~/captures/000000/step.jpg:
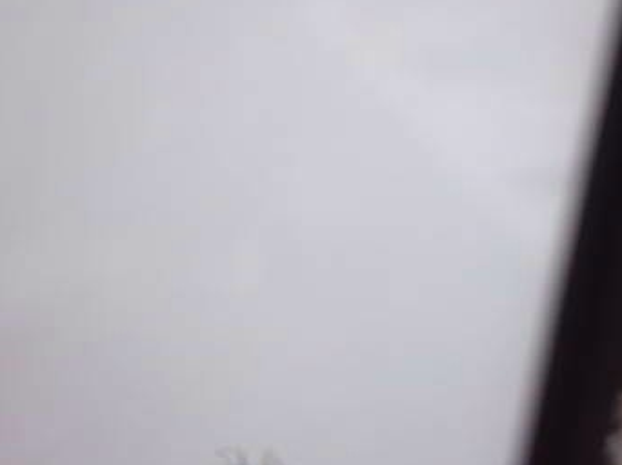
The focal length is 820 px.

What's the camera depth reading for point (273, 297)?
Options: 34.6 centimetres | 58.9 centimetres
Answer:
34.6 centimetres
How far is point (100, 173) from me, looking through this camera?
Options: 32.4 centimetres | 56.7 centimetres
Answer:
32.4 centimetres
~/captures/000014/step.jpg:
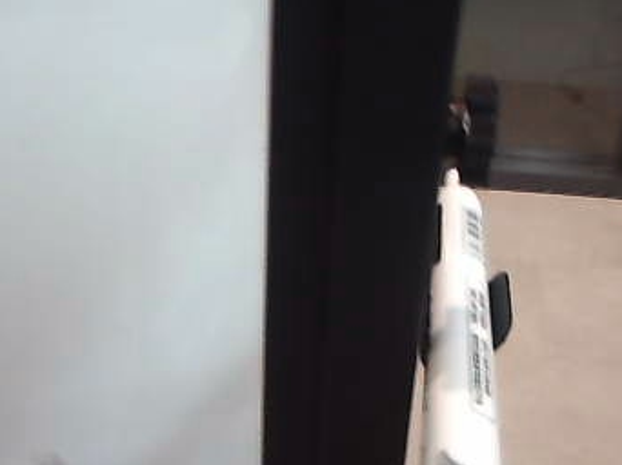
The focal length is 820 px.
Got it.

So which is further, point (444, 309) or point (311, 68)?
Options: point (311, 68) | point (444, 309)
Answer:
point (444, 309)
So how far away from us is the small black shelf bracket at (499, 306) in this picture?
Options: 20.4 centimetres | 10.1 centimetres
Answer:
20.4 centimetres
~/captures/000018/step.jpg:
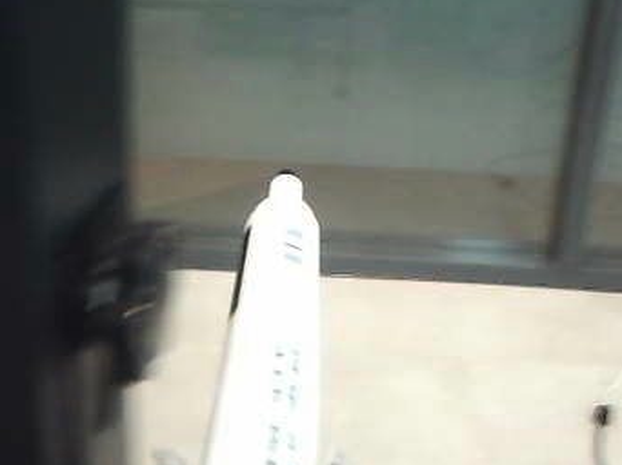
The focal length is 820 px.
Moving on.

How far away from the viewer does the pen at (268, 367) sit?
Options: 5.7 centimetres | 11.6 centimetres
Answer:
11.6 centimetres
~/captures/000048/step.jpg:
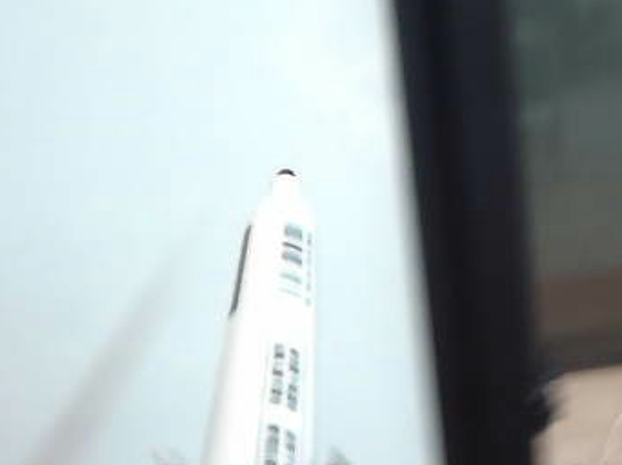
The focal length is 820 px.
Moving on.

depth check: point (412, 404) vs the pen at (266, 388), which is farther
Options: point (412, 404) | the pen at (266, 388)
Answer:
point (412, 404)
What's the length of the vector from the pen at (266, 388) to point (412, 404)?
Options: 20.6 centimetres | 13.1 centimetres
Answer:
20.6 centimetres
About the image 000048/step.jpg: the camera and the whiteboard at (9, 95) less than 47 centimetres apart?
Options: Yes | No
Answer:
Yes
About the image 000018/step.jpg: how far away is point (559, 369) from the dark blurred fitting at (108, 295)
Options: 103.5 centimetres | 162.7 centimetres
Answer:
162.7 centimetres
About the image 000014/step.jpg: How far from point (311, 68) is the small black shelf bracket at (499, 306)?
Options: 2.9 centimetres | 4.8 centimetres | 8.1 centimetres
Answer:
8.1 centimetres
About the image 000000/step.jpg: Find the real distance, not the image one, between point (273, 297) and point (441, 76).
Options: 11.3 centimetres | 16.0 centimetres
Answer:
11.3 centimetres
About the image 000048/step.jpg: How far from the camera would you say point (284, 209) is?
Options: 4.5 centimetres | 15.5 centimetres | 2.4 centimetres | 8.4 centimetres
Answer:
15.5 centimetres
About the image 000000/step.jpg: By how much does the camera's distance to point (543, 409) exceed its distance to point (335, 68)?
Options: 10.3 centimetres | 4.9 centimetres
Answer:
4.9 centimetres
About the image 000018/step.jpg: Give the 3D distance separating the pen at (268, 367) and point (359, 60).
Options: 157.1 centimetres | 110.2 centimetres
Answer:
157.1 centimetres
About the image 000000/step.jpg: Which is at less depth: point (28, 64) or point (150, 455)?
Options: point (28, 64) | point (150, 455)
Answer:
point (28, 64)
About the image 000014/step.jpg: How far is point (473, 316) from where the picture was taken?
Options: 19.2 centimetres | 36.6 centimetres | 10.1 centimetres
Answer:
19.2 centimetres
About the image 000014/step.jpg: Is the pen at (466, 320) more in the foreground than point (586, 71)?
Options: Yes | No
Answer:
Yes
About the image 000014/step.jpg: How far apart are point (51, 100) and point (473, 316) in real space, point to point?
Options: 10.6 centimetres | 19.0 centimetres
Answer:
10.6 centimetres
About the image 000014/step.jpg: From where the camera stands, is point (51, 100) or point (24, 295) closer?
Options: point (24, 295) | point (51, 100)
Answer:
point (51, 100)
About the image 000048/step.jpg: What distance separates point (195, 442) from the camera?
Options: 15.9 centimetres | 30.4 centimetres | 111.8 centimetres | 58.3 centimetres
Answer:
30.4 centimetres
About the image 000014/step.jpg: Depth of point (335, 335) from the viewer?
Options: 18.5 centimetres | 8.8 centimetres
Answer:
18.5 centimetres
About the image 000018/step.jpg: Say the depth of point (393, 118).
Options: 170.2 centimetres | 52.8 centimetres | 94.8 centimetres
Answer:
170.2 centimetres
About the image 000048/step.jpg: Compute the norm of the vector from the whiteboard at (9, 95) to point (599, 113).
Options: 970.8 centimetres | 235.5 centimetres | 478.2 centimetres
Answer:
235.5 centimetres
